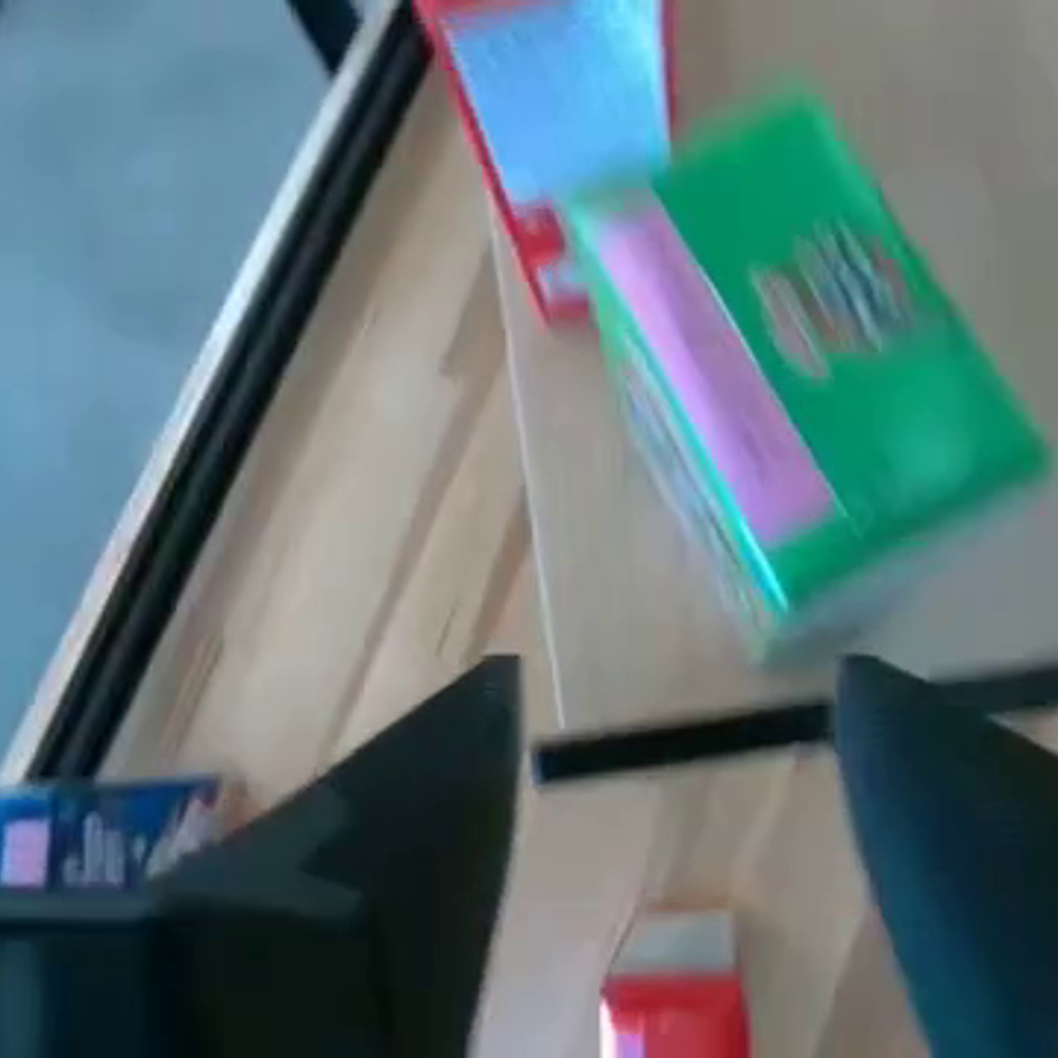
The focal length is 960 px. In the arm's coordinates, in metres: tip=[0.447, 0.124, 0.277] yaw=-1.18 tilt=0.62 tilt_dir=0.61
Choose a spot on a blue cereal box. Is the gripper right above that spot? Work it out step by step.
Blue cereal box: at (60, 836)
Going straight down, the gripper lands at: (728, 744)
Gap right in the image ≈ -0.203 m
Gap up in the image ≈ -0.025 m
Image right, in the arm's axes = (cos(yaw), sin(yaw)) = (cos(-1.18), sin(-1.18)) = (0.381, -0.925)
Image up, in the arm's axes = (-sin(yaw), cos(yaw)) = (0.925, 0.381)
Move = gap right × image right + gap up × image up = -0.203 × (0.381, -0.925) + (-0.025) × (0.925, 0.381) = (-0.100, 0.178) m
Target = tip + move = (0.447, 0.124) + (-0.100, 0.178) = (0.347, 0.302) m
Distance to move = √((-0.100)² + 0.178²) = 0.204 m
Lined up (within 0.02 m)? 0.204 ≥ 0.02, so no
